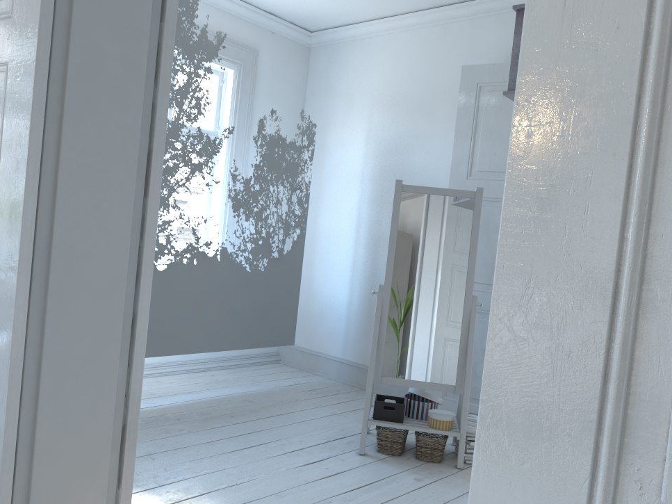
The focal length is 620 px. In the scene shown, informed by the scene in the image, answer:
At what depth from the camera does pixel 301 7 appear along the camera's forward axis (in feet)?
15.2

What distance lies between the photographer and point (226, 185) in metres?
4.79

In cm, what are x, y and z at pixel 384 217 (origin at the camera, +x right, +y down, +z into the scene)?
(37, -26, 468)

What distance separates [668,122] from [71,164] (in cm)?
142

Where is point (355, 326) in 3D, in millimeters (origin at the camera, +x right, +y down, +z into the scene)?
(153, 583, 4821)

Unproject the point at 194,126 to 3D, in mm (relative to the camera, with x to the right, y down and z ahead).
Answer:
(-1062, -942, 4664)

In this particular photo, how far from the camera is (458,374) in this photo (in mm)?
3343

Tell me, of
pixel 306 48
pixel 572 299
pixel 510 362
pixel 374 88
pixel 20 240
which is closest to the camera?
pixel 572 299

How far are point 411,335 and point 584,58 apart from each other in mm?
2882

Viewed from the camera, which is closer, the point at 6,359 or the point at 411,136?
the point at 6,359

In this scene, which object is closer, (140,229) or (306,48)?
(140,229)

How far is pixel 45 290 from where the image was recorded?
1.58 meters

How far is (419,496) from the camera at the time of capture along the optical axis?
2801 millimetres

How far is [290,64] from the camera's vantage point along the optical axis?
17.0 ft

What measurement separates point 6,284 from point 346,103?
3.81 meters

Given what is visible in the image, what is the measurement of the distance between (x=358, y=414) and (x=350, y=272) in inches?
49.5

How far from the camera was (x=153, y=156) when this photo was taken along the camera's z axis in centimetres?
176

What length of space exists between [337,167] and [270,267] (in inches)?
42.4

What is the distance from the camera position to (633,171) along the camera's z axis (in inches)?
22.1

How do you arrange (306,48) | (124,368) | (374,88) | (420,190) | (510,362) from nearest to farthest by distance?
(510,362), (124,368), (420,190), (374,88), (306,48)

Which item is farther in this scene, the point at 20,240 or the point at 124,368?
the point at 124,368

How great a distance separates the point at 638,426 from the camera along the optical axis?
1.81ft

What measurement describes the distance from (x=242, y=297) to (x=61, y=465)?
2.72 m
